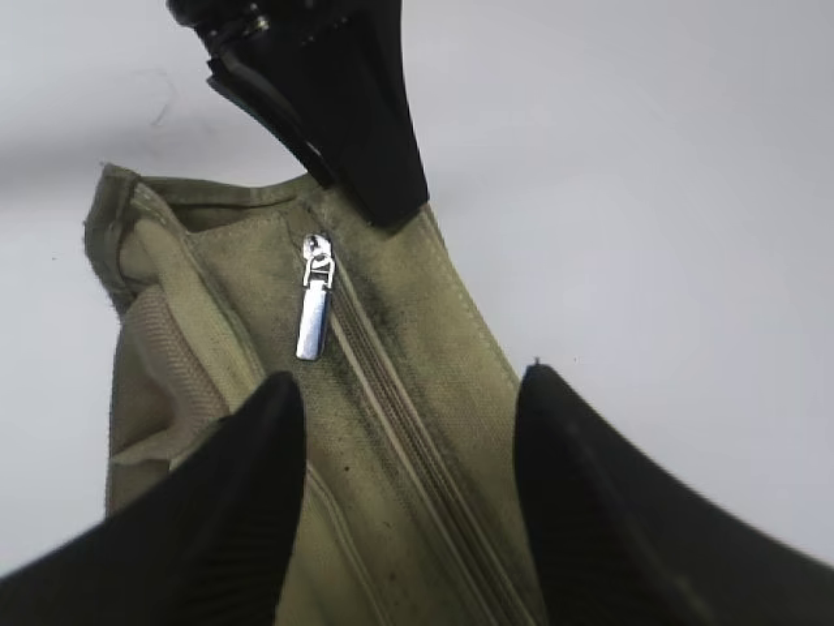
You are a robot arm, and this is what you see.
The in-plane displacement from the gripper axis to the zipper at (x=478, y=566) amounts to 0.018 meters right and 0.067 meters down.
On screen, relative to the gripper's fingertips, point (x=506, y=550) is lower.
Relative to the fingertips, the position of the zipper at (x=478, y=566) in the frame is lower.
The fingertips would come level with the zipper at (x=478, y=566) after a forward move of 0.027 meters.
